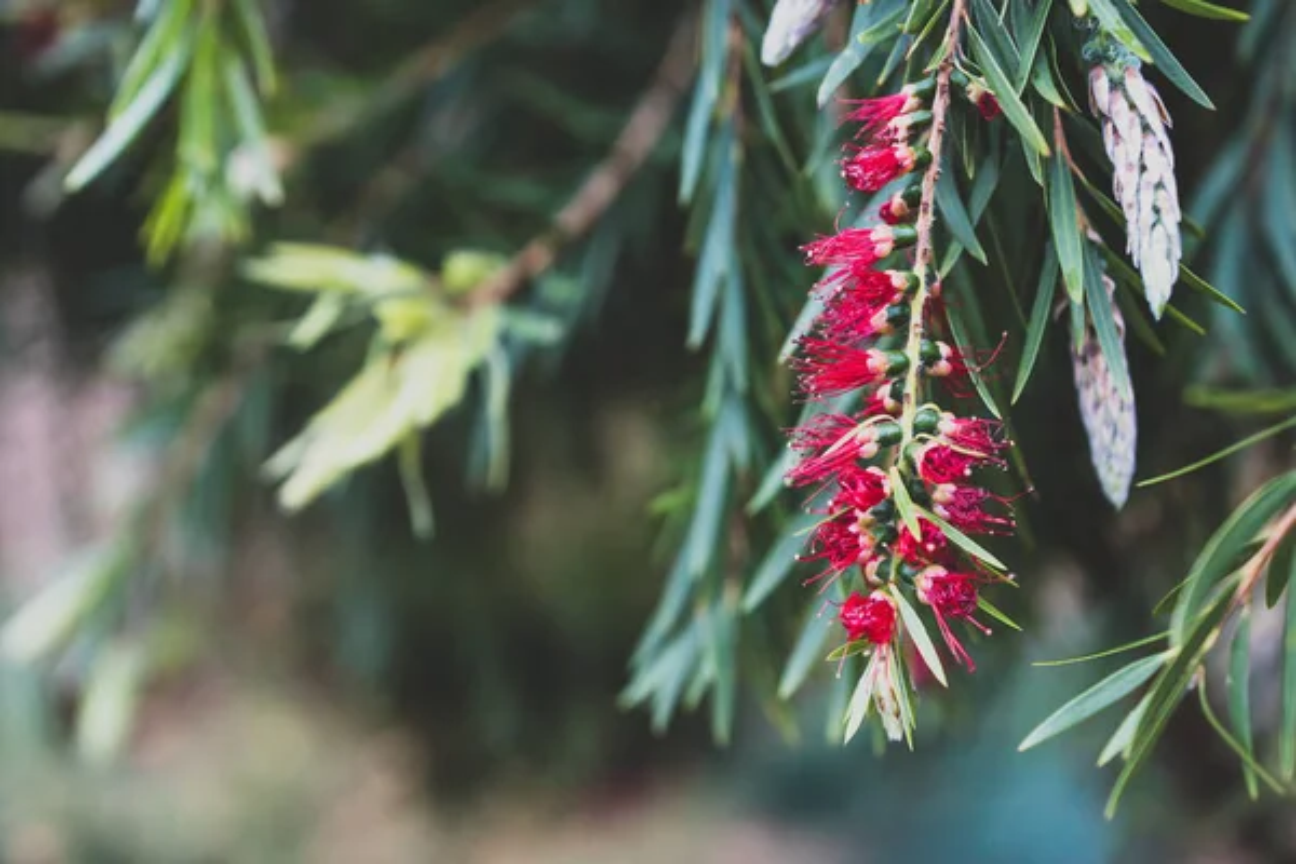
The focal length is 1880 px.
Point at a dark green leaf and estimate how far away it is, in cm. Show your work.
Position in the image: (1288, 694)
Endpoints: (1288, 780), (1290, 588)
Size in the image = √((1290 - 1288)² + (780 - 588)²) = 192 px
True size ≈ 4.1 cm
Depth = focal length × true size / size in the image = 1880 × 4.1 / 192 = 40.1 cm
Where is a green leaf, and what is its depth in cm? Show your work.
Position in the image: (1169, 692)
Endpoints: (1107, 815), (1227, 584)
Size in the image = √((1227 - 1107)² + (815 - 584)²) = 260 px
True size ≈ 5.7 cm
Depth = focal length × true size / size in the image = 1880 × 5.7 / 260 = 41.2 cm
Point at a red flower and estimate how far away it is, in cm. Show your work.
Position in the image: (841, 368)
Endpoints: (793, 368), (903, 366)
Size in the image = √((903 - 793)² + (368 - 366)²) = 110 px
True size ≈ 2.4 cm
Depth = focal length × true size / size in the image = 1880 × 2.4 / 110 = 41.0 cm
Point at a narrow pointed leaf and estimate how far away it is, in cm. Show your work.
Position in the image: (1096, 698)
Endpoints: (1018, 748), (1167, 653)
Size in the image = √((1167 - 1018)² + (748 - 653)²) = 177 px
True size ≈ 4.0 cm
Depth = focal length × true size / size in the image = 1880 × 4.0 / 177 = 42.5 cm
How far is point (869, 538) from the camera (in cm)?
38.7
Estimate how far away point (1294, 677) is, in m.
0.413
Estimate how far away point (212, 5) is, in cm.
55.7
